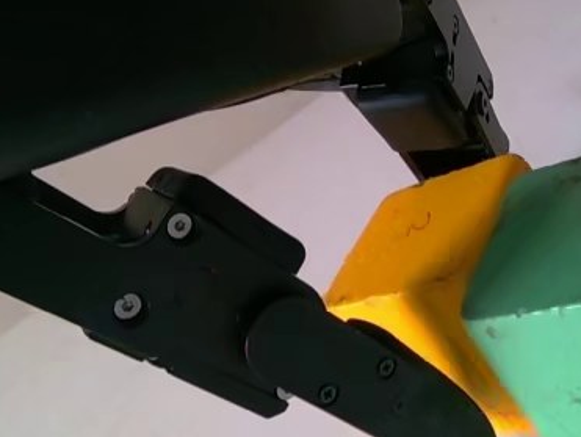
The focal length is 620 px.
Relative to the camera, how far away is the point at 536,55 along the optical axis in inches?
12.04

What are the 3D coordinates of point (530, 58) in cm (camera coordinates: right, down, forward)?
(12.6, -8.4, 30.8)

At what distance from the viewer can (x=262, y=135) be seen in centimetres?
60.3

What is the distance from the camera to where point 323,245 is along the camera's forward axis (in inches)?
12.27

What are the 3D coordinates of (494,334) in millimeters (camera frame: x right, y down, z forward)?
(36, 21, 108)

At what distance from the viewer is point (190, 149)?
0.601 m

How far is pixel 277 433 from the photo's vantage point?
0.210 metres

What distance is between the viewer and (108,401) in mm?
319

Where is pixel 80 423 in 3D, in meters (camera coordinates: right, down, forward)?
(-0.103, 0.102, 0.322)

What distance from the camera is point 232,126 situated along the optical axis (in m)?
0.601

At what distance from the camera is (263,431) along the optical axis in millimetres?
216

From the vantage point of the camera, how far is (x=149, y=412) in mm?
281
